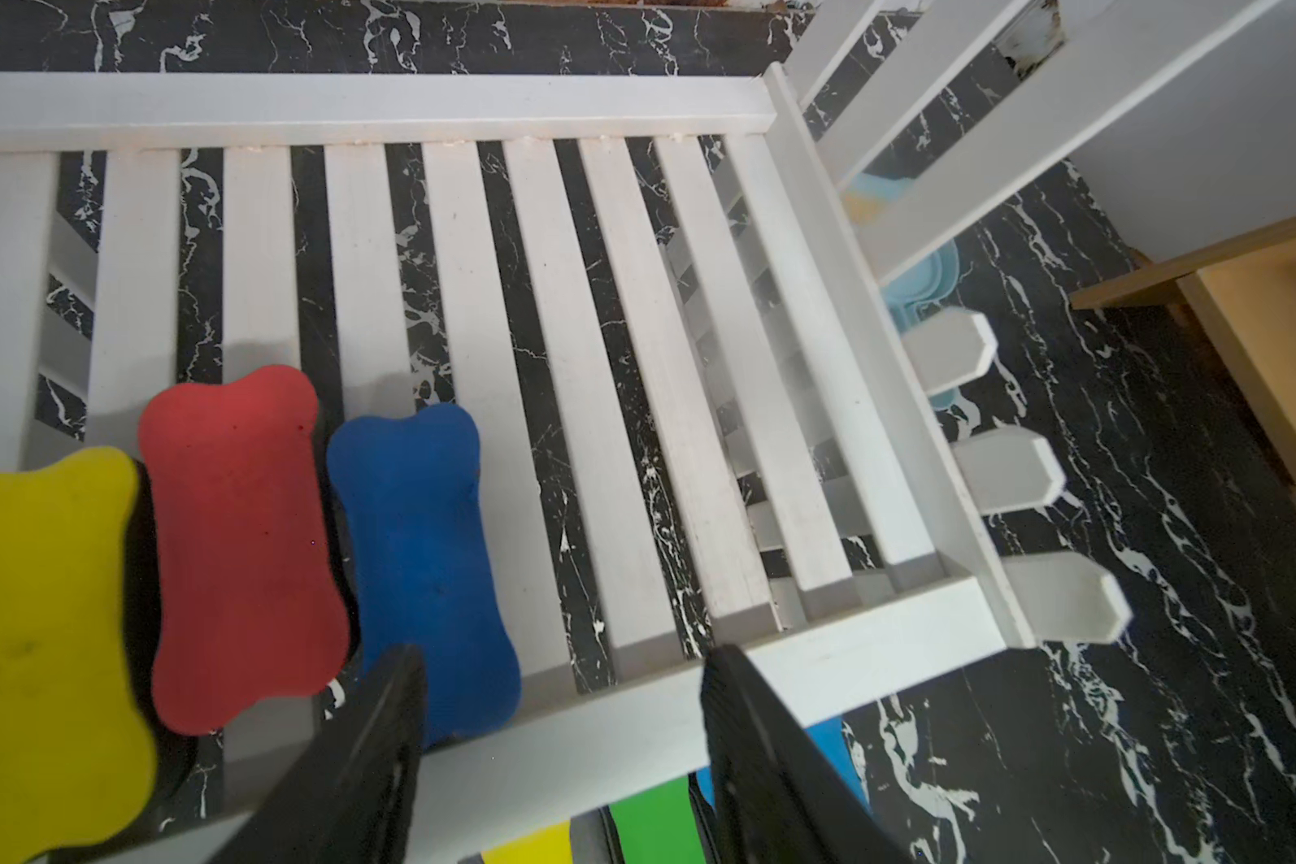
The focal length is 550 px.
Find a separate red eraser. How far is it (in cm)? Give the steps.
Pixel: (257, 631)
Endpoints: (212, 385), (256, 702)
Span in pixels = sqrt((256 - 212)^2 + (702 - 385)^2) = 320 px
Real span ≈ 6.5 cm
Depth = focal length * real span / span in pixels = 550 * 6.5 / 320 = 11.2 cm
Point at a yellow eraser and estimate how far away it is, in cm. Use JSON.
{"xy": [45, 753], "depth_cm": 10.0}
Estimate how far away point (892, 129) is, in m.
0.19
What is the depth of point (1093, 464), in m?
0.38
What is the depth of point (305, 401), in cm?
13.2
